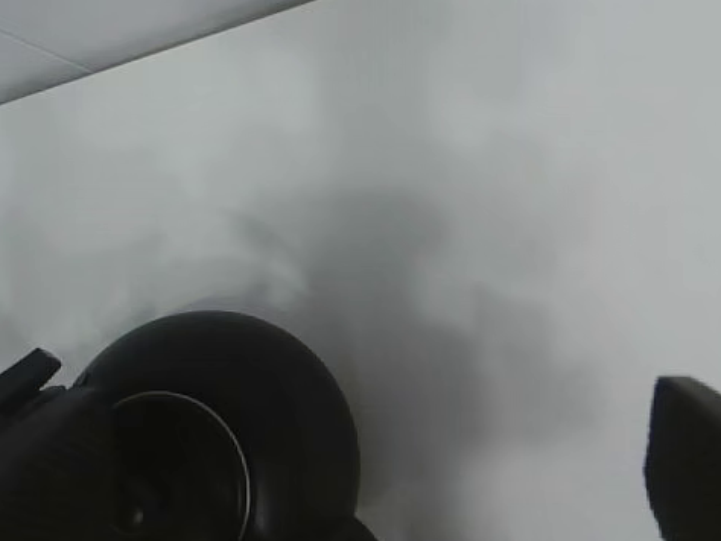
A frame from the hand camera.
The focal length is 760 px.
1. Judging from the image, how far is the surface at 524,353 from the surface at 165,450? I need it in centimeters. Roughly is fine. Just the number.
17
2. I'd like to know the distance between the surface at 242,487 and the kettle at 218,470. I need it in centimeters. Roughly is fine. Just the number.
1
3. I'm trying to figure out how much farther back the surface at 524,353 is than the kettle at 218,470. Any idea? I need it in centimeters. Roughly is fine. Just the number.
10
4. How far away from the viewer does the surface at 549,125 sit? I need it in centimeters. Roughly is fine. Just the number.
36
